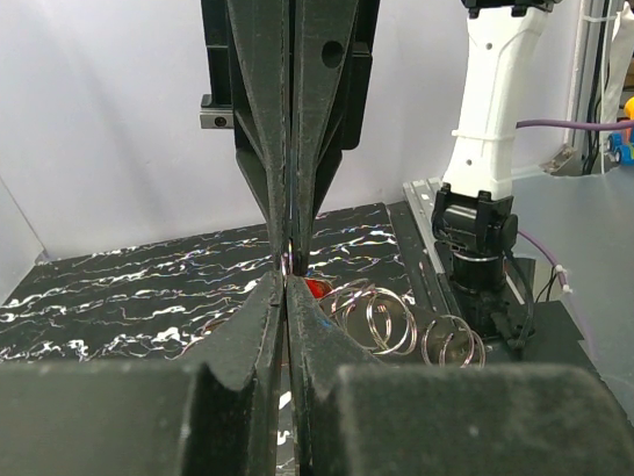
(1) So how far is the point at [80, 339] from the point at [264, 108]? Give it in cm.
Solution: Around 64.0 cm
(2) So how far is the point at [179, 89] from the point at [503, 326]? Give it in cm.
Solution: Around 59.4 cm
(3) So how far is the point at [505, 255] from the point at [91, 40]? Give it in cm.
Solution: Around 67.9 cm
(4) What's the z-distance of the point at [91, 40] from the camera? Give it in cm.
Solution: Around 68.3 cm
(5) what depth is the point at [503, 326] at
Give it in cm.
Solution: Around 53.8 cm
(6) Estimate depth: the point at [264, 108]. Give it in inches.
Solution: Around 6.4 in
